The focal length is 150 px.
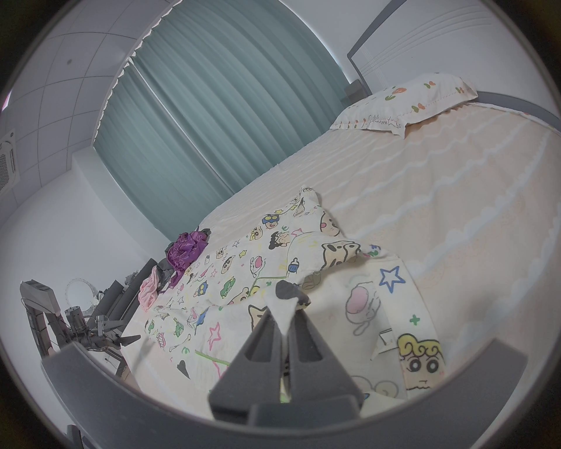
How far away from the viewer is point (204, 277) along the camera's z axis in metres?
0.37

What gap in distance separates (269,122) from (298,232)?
4.780 feet

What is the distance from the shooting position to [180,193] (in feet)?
5.69

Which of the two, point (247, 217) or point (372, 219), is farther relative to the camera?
point (247, 217)

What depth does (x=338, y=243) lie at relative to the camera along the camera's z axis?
0.491 feet

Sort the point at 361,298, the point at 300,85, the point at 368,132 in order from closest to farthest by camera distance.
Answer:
the point at 361,298
the point at 368,132
the point at 300,85

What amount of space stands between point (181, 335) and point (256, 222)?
1.094 feet

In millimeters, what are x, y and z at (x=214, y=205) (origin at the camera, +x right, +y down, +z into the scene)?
(-819, -242, 1782)

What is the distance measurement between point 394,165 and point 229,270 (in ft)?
1.29

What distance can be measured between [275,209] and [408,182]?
31.6 centimetres

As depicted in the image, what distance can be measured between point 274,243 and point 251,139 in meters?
1.44

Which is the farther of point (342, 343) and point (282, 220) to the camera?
point (282, 220)

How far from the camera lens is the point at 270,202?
1.652ft

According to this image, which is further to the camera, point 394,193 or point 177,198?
point 177,198

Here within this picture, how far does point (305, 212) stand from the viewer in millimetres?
248

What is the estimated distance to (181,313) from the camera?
0.26 meters

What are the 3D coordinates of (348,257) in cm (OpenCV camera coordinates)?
(6.5, 3.0, 13.4)

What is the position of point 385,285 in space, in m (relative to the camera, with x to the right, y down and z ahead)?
(0.094, 0.054, 0.113)

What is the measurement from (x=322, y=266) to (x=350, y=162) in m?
0.32

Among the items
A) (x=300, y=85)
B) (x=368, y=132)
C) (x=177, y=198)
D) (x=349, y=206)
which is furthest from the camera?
(x=177, y=198)

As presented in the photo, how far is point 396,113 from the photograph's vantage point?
27.1cm

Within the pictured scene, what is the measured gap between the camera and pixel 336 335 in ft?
0.35

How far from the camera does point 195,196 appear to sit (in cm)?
174.7
